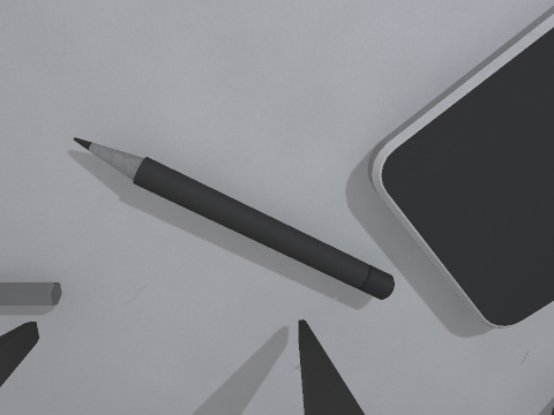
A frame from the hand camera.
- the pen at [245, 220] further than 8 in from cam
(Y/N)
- N
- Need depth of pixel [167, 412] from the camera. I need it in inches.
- Approximately 5.3 in.
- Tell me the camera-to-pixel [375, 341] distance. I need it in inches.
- It's about 5.0 in away.
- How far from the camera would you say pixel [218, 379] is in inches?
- Somewhere near 5.2 in.
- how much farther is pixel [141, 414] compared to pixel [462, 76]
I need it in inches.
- Roughly 1.3 in.
